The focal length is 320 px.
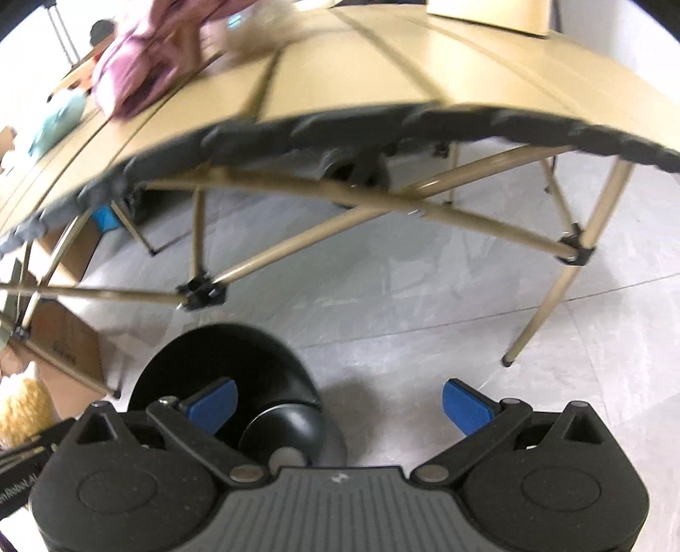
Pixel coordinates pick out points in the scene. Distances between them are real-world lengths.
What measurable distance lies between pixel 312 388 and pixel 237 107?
0.786ft

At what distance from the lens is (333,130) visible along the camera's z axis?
80mm

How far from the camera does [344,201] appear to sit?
0.198 m

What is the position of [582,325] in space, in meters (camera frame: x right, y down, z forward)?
(0.511, 0.041, 0.526)

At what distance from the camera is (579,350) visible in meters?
0.502

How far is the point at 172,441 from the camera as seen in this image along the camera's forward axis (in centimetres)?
6.6

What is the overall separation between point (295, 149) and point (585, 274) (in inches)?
30.77

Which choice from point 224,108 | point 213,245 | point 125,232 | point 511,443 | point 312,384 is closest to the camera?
point 511,443

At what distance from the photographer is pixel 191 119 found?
9.2 centimetres

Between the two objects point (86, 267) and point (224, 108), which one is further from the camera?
point (86, 267)

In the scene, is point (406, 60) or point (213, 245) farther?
point (213, 245)

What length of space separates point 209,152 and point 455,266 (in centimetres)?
62.7

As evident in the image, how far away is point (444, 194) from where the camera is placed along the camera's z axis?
72.3cm

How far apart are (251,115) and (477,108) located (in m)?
0.071

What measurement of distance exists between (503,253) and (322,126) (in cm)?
68.1

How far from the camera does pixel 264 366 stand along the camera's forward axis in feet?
1.180

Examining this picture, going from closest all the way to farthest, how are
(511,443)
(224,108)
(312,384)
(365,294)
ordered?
1. (511,443)
2. (224,108)
3. (312,384)
4. (365,294)

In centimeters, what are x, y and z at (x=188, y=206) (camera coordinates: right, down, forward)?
(-48.0, -31.4, 87.9)

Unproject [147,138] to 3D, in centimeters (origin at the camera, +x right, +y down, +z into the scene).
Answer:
(-7.4, -6.4, 9.2)

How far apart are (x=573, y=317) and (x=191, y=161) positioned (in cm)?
71.0

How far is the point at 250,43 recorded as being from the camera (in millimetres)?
148

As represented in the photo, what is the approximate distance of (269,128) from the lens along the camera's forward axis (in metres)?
0.080
